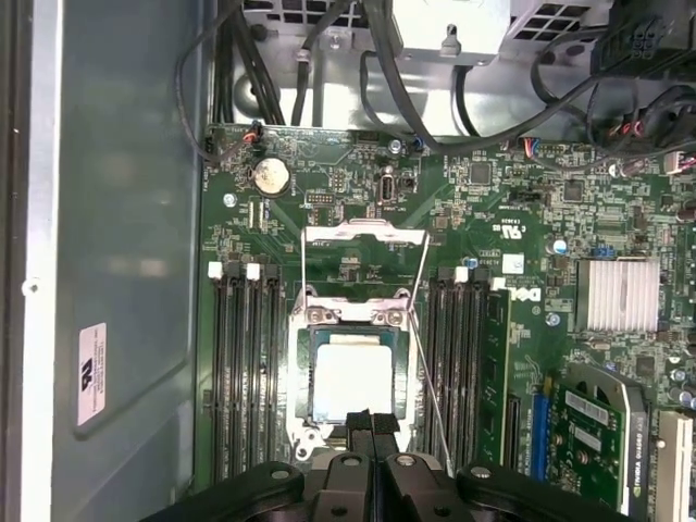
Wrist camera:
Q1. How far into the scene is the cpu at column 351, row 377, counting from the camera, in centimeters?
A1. 24.9 centimeters

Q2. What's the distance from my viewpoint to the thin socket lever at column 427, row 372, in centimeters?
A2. 25.7 centimeters

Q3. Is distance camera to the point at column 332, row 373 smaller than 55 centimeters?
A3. yes

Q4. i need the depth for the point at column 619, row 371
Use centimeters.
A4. 26.6 centimeters

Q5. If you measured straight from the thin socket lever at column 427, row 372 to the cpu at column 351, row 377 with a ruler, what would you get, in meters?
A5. 0.046 meters

